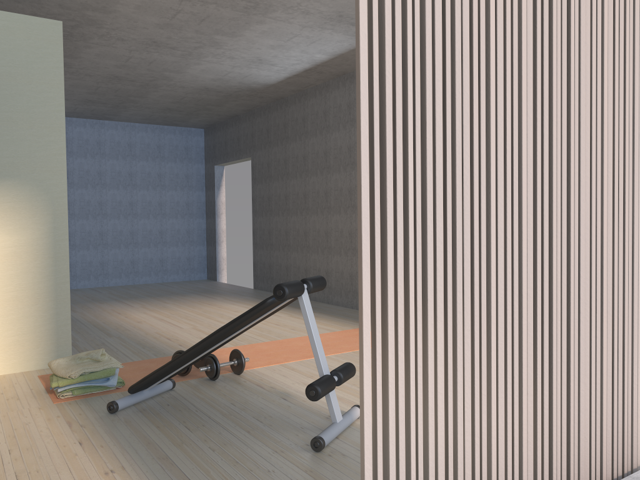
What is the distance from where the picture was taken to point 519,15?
139 centimetres

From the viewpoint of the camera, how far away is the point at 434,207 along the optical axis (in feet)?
4.09

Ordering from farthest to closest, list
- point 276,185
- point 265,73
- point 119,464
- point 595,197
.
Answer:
point 276,185, point 265,73, point 119,464, point 595,197

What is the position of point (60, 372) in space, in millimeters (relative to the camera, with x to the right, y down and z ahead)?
(-1562, 797, 3341)

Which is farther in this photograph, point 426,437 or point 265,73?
point 265,73

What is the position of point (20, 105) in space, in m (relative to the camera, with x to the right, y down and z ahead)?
(-2.10, -0.94, 3.88)

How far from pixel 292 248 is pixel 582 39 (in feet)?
20.5

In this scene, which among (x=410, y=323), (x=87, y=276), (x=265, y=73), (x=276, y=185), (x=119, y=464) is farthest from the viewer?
(x=87, y=276)

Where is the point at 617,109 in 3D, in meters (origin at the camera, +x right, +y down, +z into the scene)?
(0.87, -0.38, 1.63)

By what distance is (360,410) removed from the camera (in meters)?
1.17

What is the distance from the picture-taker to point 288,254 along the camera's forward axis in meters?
7.75

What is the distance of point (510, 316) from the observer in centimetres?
137

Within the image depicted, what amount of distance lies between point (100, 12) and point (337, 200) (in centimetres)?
328

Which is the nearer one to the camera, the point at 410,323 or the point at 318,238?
the point at 410,323

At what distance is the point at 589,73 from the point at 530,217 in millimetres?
475

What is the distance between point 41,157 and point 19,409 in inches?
70.3

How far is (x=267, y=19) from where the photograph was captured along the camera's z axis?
186 inches

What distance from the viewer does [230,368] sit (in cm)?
393

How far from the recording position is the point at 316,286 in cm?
283

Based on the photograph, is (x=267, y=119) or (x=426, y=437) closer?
(x=426, y=437)

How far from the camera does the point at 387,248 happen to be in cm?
115

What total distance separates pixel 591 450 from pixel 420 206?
0.96 meters

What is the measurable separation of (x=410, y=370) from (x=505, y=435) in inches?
15.5
